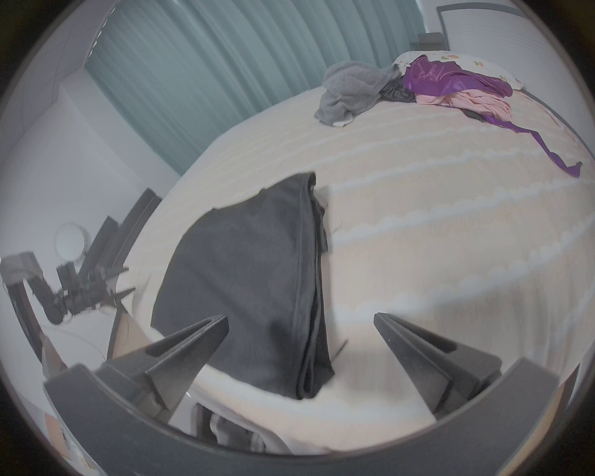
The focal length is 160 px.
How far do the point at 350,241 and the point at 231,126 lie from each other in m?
1.915

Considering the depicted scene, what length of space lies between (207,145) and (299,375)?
2.278 meters

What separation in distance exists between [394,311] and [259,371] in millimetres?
118

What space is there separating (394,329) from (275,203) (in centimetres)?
17.0

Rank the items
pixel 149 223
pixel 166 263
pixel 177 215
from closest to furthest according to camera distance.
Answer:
pixel 166 263 < pixel 177 215 < pixel 149 223

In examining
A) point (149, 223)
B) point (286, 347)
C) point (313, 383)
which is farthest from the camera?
point (149, 223)

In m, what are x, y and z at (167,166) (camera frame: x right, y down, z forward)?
(-1.935, -1.074, 1.873)

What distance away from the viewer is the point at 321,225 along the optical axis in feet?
0.554

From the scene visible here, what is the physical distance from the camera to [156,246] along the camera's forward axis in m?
0.424

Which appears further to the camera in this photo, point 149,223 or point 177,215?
point 149,223

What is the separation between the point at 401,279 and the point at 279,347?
113 millimetres

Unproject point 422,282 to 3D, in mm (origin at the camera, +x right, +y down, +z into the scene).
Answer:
(99, 34, 104)

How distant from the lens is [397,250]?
0.418 feet

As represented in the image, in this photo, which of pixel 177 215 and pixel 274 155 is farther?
pixel 177 215

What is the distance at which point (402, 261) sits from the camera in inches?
4.75

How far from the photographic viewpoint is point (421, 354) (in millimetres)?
45

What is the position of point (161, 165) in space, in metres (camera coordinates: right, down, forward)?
(-1.979, -1.067, 1.781)

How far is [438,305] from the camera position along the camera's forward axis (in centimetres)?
8.9

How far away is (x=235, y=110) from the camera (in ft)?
4.216

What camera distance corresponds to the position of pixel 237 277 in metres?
0.173

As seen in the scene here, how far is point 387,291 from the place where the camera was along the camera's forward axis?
0.373 feet

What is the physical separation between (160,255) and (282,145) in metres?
0.443

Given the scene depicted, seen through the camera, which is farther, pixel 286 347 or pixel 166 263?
pixel 166 263
